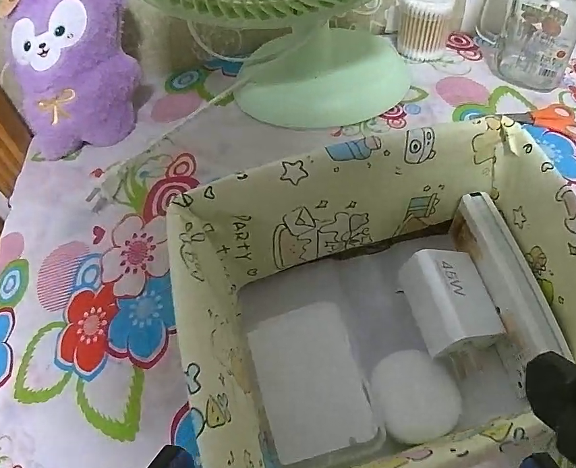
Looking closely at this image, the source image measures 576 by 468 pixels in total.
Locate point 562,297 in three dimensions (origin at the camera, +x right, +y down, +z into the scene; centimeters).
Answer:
(14.4, 2.7, 18.3)

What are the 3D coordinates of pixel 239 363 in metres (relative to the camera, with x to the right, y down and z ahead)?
(-0.025, 0.062, 0.195)

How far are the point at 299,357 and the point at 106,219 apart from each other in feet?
0.74

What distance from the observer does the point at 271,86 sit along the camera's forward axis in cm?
37.8

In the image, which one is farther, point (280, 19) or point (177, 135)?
point (177, 135)

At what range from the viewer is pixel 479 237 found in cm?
22.2

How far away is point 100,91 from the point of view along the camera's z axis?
1.167 ft

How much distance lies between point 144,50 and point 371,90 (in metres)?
0.27

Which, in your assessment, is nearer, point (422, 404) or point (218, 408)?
point (218, 408)

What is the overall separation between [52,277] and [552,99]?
0.52 meters

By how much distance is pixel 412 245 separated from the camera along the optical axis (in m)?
0.27

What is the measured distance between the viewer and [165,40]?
431 millimetres

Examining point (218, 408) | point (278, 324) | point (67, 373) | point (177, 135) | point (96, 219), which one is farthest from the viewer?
point (177, 135)

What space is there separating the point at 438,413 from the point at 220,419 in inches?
4.49

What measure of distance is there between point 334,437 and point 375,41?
0.39 metres

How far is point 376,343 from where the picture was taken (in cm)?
23.4

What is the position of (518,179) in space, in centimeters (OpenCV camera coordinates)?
(12.7, -3.7, 20.8)

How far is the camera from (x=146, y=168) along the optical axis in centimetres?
36.7

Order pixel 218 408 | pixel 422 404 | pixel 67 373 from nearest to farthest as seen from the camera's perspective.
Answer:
pixel 218 408, pixel 422 404, pixel 67 373

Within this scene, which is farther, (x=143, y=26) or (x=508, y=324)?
(x=143, y=26)

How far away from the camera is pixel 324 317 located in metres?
0.21

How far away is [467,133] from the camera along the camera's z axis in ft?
0.67

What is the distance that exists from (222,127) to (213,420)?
0.30m
